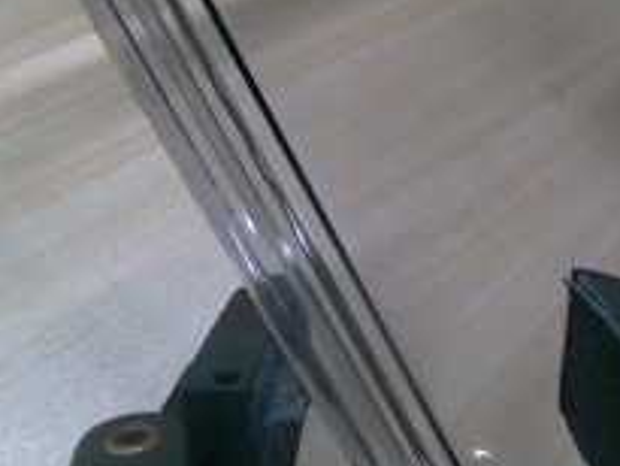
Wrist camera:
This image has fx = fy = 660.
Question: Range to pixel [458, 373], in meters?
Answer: 0.137

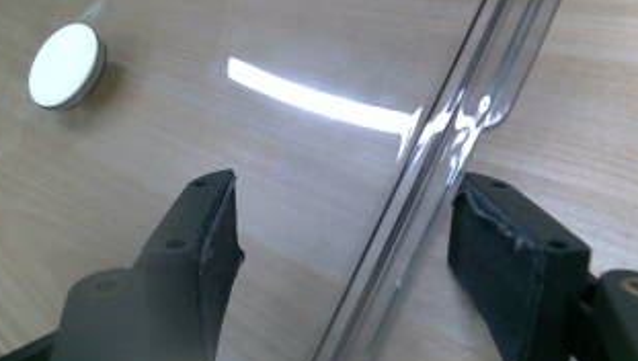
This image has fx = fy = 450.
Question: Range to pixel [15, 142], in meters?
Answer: 0.184

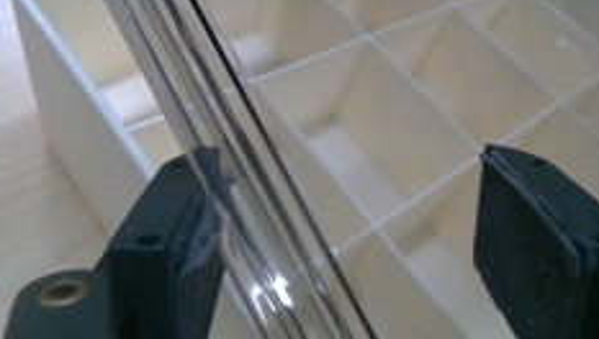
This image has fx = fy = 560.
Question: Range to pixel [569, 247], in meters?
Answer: 0.073

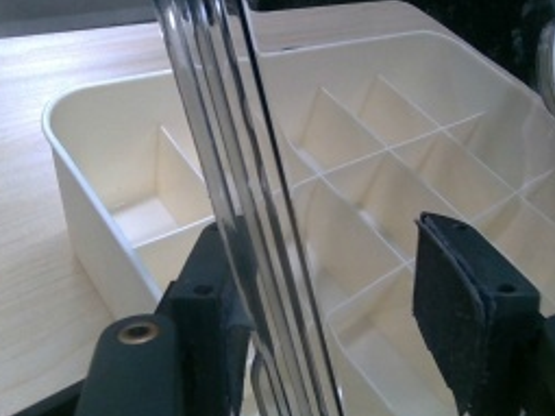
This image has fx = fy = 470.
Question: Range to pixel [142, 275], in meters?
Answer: 0.148

